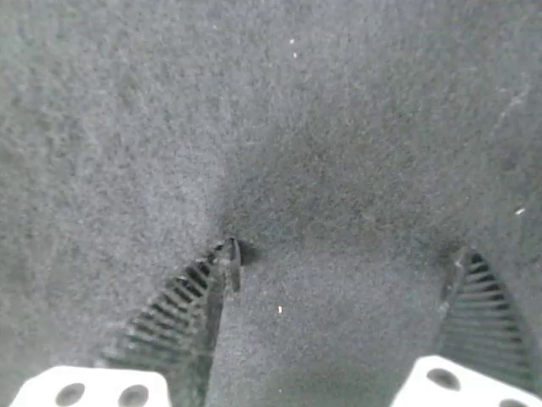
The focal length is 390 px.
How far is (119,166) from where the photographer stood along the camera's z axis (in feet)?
0.358

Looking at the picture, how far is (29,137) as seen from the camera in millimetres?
105

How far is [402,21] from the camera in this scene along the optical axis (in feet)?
0.317

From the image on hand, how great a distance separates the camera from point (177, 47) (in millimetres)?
97

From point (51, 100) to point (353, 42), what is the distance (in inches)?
3.15

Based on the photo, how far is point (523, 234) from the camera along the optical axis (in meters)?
0.122

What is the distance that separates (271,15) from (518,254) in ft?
0.344

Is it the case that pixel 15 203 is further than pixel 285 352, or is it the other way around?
pixel 285 352

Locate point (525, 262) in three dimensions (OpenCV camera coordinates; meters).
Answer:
(0.082, 0.019, 0.126)

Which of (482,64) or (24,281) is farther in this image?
(24,281)

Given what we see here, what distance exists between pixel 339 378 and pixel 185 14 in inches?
5.08

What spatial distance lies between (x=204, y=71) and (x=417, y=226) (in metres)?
0.077

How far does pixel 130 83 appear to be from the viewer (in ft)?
0.329

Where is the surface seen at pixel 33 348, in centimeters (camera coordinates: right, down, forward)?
(-8.2, 5.0, 13.3)

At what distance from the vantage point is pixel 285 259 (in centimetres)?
12.3

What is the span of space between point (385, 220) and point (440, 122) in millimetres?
32

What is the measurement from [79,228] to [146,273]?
0.024 meters

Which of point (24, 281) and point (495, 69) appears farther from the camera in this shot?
point (24, 281)

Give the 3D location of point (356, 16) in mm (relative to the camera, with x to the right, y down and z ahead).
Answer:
(21, -46, 96)

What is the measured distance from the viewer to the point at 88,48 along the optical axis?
0.097m

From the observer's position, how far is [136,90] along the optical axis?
0.101 metres
